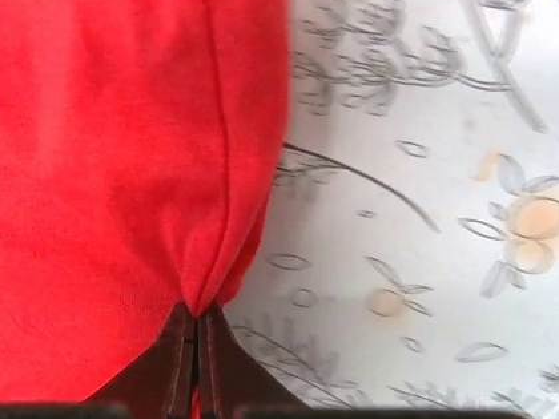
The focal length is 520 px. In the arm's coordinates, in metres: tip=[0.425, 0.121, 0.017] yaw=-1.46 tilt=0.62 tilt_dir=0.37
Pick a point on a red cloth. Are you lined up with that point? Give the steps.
Red cloth: at (32, 113)
Going straight down, the gripper lands at: (197, 313)
Error right in the image ≈ -0.043 m
Error up in the image ≈ 0.055 m
Image right, in the arm's axes = (cos(yaw), sin(yaw)) = (cos(-1.46), sin(-1.46)) = (0.111, -0.994)
Image up, in the arm's axes = (-sin(yaw), cos(yaw)) = (0.994, 0.111)
Move = error right × image right + error up × image up = -0.043 × (0.111, -0.994) + 0.055 × (0.994, 0.111) = (0.050, 0.049) m
Target = tip + move = (0.425, 0.121) + (0.050, 0.049) = (0.475, 0.170) m
Length of the move = √(0.050² + 0.049²) = 0.070 m
Lined up (within 0.02 m)? 0.070 ≥ 0.02, so no
